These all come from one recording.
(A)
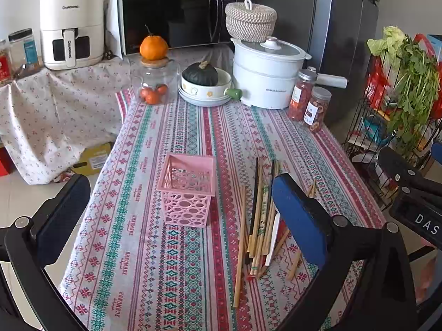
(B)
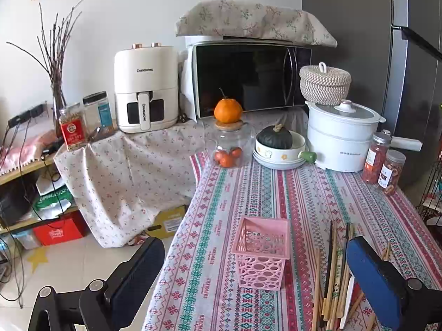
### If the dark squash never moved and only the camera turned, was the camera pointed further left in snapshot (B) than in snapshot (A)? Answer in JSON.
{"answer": "yes"}

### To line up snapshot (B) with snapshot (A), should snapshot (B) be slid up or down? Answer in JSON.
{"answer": "up"}

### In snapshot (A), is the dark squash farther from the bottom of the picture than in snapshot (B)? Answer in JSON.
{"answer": "yes"}

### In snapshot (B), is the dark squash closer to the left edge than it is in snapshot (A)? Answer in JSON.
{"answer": "no"}

